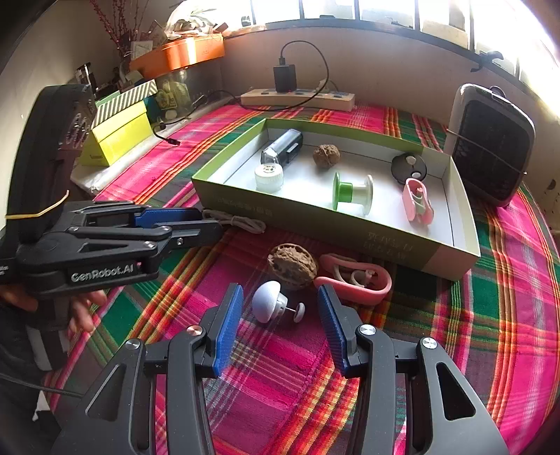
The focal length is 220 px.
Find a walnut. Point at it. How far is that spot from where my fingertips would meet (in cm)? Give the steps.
Where the fingertips would meet: at (280, 294), depth ~ 12.9 cm
Walnut: at (292, 264), depth ~ 12.3 cm
Forward = object depth - fingertip depth = 12.3 - 12.9 = -0.6 cm
Right of the fingertips ~ 0.7 cm
Down from the fingertips ~ -1.9 cm
Straight-line distance = sqrt(forward**2 + right**2 + down**2) = sqrt((-0.6)**2 + 0.7**2 + (-1.9)**2) = 2.1 cm
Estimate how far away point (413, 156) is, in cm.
19.1
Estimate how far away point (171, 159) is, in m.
0.29
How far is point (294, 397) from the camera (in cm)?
9.5
